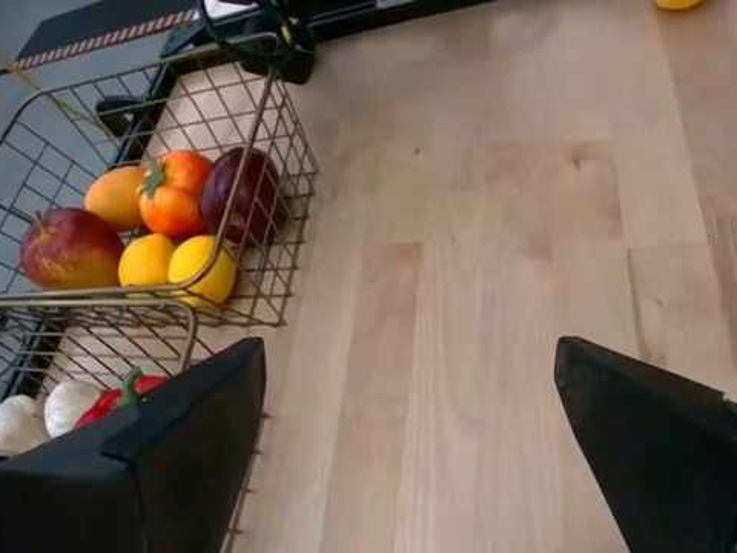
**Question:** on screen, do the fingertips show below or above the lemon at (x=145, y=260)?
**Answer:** below

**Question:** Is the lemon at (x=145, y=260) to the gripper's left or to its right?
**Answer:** left

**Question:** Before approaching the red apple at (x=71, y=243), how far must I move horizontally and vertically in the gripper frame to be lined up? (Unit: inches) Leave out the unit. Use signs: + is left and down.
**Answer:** (10.2, 2.2)

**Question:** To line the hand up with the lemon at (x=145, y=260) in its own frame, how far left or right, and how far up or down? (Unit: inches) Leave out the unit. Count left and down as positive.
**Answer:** (7.7, 2.8)

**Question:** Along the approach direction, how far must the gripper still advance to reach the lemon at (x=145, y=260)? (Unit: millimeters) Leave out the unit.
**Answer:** 298

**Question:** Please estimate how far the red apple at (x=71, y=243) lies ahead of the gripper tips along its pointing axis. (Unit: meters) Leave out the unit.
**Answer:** 0.303

